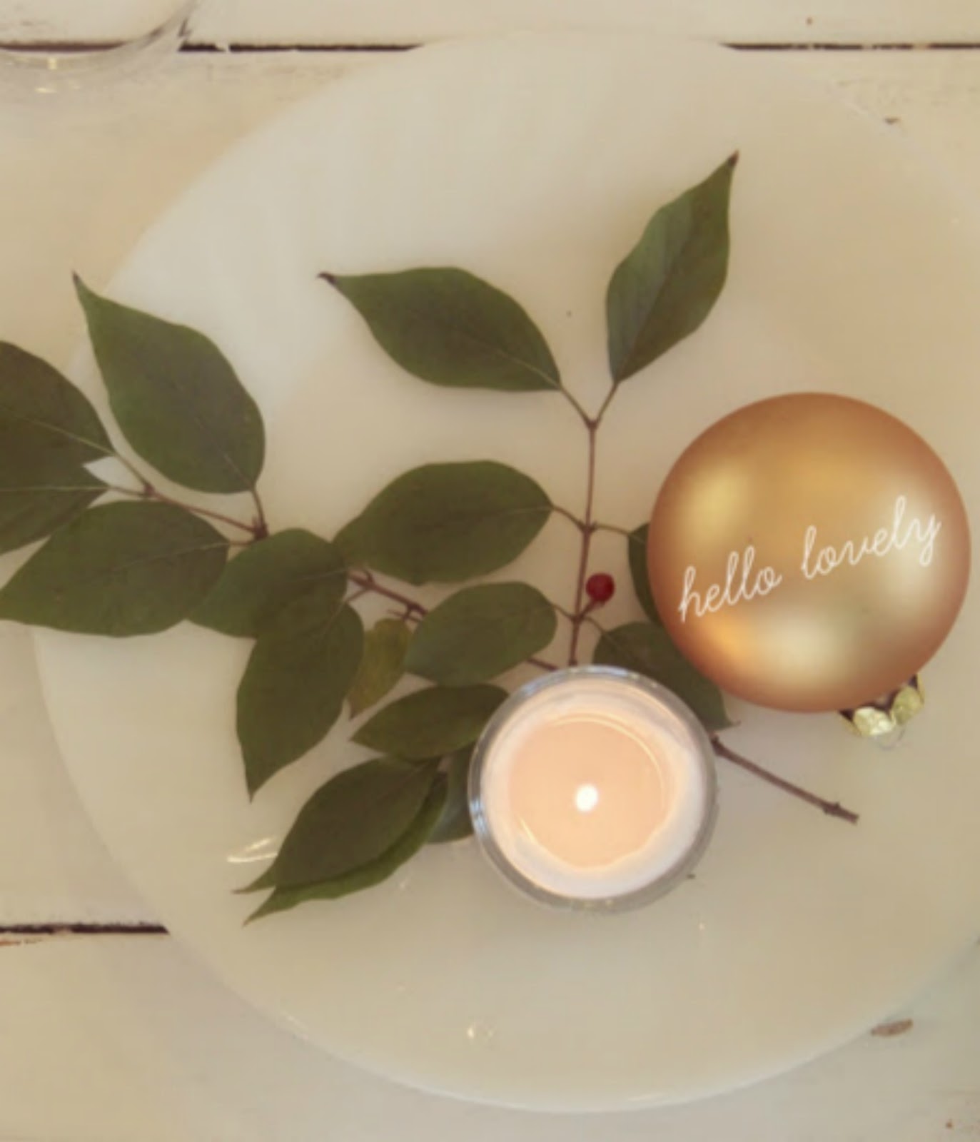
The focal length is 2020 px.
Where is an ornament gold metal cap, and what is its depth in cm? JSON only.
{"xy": [886, 711], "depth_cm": 45.2}
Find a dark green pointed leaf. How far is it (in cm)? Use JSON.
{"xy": [451, 330], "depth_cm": 46.4}
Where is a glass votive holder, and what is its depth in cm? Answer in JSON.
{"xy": [593, 789], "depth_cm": 46.3}
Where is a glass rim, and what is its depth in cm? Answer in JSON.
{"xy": [625, 896], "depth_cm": 44.6}
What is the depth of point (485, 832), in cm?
44.7
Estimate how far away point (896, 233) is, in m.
0.463
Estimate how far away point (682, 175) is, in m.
0.469
